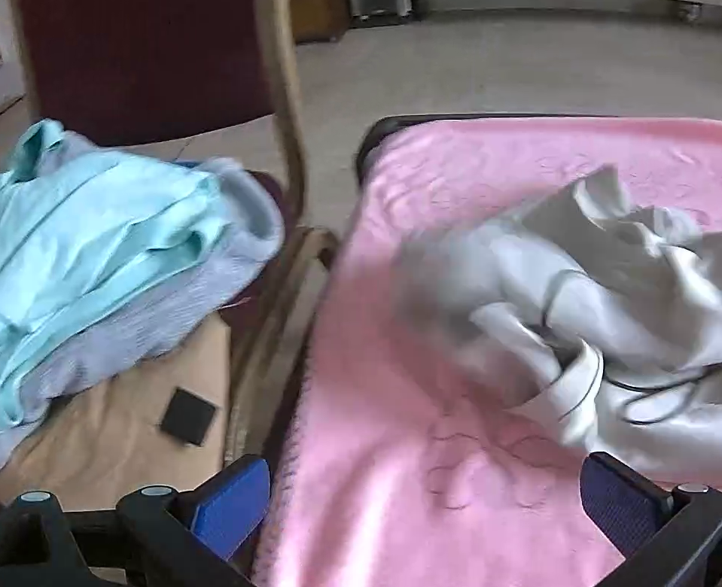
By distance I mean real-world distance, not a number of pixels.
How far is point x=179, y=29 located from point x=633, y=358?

473 mm

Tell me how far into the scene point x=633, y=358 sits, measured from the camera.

321 mm

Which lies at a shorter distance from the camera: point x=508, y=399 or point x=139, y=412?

point x=139, y=412

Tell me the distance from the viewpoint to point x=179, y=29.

472 mm

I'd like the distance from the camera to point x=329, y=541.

290 mm

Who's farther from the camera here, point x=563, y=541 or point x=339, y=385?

point x=339, y=385

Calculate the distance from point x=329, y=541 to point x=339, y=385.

110 mm

